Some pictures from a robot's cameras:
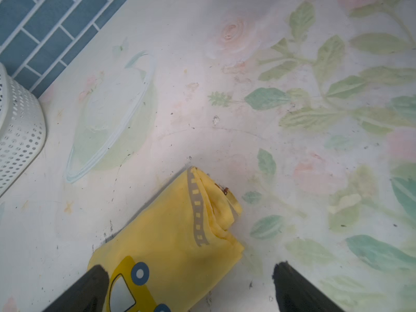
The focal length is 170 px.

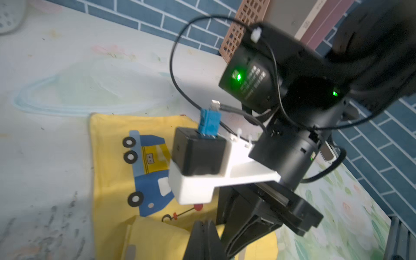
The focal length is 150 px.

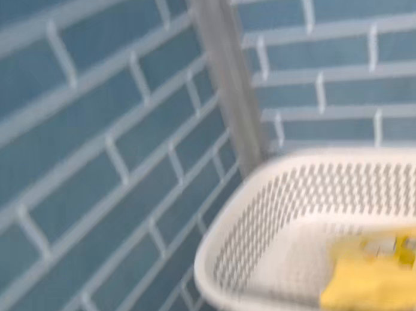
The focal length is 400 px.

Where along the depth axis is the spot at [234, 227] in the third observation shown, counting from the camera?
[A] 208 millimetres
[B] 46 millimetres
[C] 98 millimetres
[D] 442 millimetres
[D]
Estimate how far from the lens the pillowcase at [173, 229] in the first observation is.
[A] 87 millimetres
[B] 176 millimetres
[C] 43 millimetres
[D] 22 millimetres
[B]
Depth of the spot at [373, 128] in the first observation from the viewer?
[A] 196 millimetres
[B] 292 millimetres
[A]
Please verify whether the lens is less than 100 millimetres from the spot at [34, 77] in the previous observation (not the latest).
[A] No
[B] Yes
[A]
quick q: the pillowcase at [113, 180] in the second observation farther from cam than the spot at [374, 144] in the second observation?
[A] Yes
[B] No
[B]
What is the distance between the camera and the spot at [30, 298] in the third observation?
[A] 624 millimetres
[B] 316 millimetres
[B]
